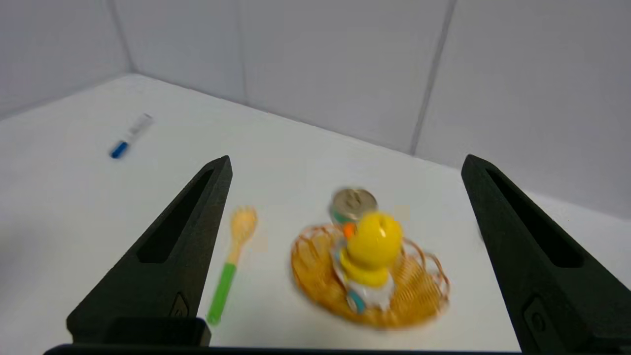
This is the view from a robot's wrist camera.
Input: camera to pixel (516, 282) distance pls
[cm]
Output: around 8.6 cm
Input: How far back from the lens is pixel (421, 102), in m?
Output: around 0.563 m
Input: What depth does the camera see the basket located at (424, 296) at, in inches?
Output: around 14.1 in
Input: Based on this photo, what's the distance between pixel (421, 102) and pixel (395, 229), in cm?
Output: around 33.2 cm
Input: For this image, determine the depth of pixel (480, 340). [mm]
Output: around 353 mm
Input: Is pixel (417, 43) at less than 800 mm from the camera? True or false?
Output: true
